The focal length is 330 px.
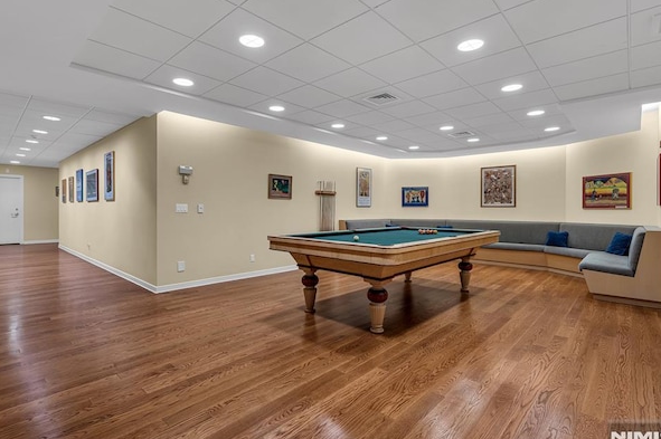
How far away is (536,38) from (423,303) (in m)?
2.93

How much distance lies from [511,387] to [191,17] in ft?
11.0

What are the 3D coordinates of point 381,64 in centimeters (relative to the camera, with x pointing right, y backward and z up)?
(49, -317, 148)

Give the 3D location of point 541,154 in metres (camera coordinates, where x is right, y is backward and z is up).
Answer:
(4.41, -7.09, 1.36)

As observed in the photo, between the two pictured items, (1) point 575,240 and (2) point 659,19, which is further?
(1) point 575,240

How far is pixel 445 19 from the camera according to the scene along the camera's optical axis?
7.99ft

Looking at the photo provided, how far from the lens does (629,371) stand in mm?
2455

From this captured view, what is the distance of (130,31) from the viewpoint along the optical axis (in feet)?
8.21

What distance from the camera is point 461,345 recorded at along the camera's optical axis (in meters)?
2.89

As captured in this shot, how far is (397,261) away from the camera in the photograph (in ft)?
9.24

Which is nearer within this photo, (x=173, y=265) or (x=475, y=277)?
(x=173, y=265)

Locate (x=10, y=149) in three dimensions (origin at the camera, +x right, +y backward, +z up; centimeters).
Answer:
(-725, -731, 160)

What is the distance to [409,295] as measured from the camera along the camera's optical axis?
4.54 m

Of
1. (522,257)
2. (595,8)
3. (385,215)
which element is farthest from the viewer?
(385,215)

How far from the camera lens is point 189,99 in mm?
4022

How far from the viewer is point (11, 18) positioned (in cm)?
220

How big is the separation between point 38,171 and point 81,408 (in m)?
11.8

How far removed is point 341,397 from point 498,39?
2.94m

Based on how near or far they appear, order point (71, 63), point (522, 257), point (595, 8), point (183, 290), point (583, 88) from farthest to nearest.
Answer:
point (522, 257)
point (183, 290)
point (583, 88)
point (71, 63)
point (595, 8)

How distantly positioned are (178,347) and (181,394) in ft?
2.51

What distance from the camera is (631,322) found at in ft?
11.7

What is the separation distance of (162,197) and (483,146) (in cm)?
637

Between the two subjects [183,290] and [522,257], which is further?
[522,257]
